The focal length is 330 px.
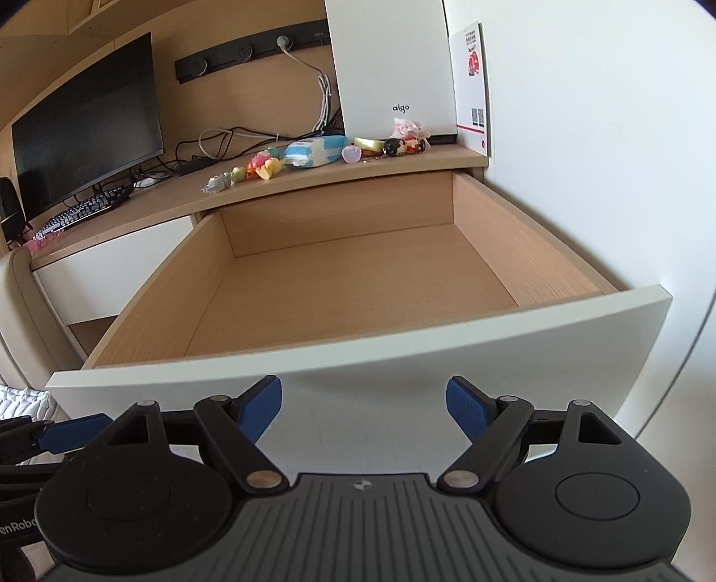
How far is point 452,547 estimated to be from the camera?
0.04 m

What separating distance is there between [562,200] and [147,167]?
1.15 meters

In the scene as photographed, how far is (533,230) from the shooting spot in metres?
0.30

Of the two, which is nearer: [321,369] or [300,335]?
[321,369]

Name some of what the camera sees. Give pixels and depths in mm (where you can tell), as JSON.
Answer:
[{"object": "monitor", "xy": [90, 121]}, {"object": "wooden drawer", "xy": [358, 277], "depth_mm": 445}, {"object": "white box marked aigo", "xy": [393, 68], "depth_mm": 473}, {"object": "blue-white tissue pack", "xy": [313, 150], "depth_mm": 473}, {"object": "white-red card", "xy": [469, 86], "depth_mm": 425}]

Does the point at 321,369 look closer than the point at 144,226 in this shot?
Yes

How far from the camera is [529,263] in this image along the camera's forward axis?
320 millimetres

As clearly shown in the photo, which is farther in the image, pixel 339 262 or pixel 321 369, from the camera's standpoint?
pixel 339 262

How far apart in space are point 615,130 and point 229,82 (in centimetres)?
99.7

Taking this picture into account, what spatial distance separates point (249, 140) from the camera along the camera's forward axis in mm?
883

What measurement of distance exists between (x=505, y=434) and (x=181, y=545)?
0.07 meters

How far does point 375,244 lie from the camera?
513 millimetres

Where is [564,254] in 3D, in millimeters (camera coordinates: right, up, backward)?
(178, 47, -259)

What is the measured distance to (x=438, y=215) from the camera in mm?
532

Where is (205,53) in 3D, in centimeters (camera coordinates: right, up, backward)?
(-48.2, 75.8, -70.3)

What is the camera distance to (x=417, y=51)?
45.5cm

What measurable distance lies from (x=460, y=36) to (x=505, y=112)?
184mm

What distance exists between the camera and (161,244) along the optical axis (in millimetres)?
491
